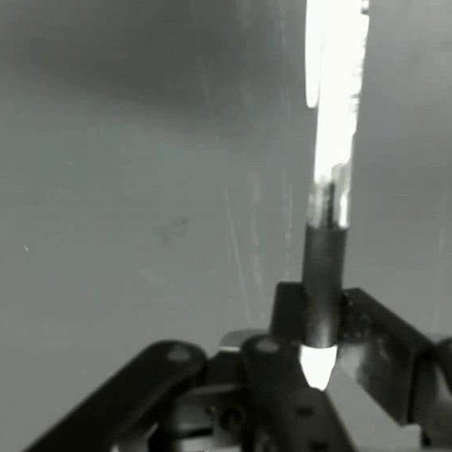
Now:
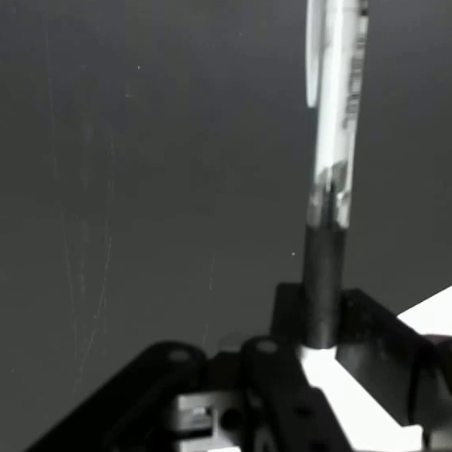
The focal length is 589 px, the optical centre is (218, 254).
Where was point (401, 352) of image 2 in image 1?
on the gripper
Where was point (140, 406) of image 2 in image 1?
on the gripper
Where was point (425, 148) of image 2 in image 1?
out of view
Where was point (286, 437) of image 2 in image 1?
on the gripper
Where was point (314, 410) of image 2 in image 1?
on the gripper
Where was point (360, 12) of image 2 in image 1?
moved
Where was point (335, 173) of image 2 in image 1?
moved
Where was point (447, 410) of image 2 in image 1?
on the gripper
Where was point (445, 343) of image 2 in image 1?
on the gripper
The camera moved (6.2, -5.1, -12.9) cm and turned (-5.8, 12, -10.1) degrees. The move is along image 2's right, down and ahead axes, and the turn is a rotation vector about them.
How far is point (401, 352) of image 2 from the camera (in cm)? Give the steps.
Match in image 1: it moves with the camera, so can't triangulate
Depth: about 12.7 cm
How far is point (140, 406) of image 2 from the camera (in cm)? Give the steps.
Match in image 1: it moves with the camera, so can't triangulate
Depth: about 10.5 cm
